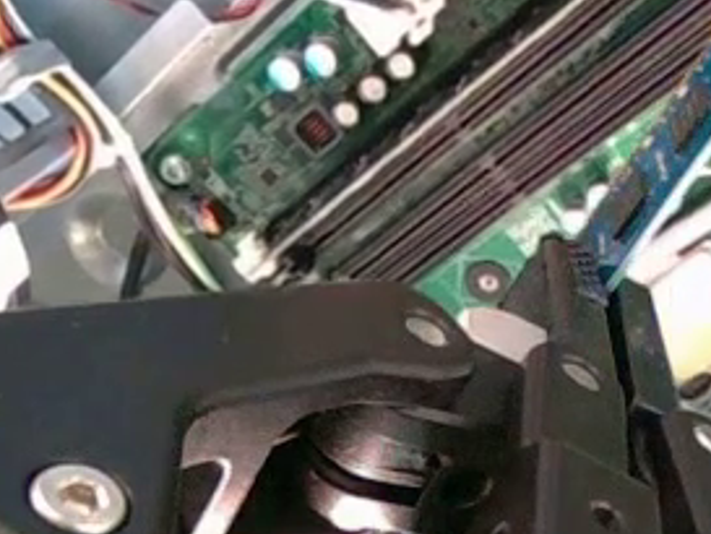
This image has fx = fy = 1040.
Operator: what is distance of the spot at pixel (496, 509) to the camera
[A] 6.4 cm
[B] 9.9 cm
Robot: B
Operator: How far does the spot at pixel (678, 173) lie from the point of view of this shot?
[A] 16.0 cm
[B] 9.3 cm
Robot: A
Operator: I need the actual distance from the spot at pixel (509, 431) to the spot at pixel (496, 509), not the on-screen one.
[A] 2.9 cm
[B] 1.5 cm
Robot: B
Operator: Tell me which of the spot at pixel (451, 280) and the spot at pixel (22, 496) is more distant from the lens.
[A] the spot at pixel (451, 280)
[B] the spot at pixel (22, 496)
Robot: A
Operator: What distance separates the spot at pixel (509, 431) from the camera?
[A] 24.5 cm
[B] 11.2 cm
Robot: B
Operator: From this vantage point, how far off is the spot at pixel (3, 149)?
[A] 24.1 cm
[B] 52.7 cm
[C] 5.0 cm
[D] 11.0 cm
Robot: A
